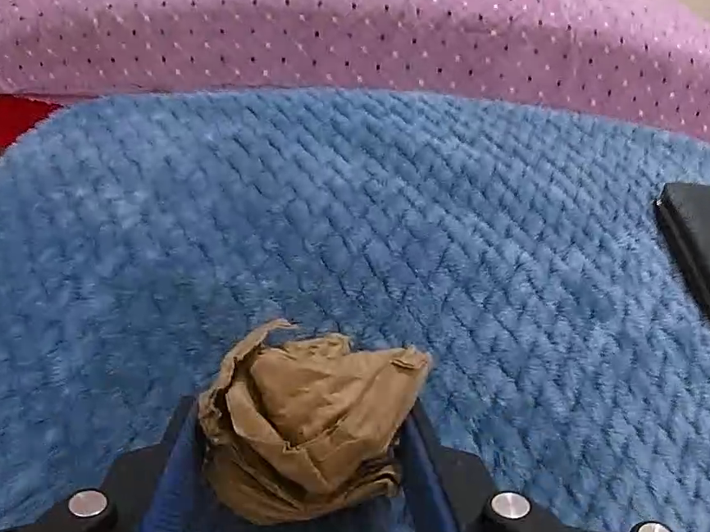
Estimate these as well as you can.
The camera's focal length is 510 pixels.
Estimate the crumpled brown paper wad located at (310,424)'s real width, not how big it looks in the image.
Answer: About 42 mm
How far would I have to move to get from the crumpled brown paper wad located at (310,424) to the blue blanket located at (461,256) in a straight line?
Answer: About 108 mm
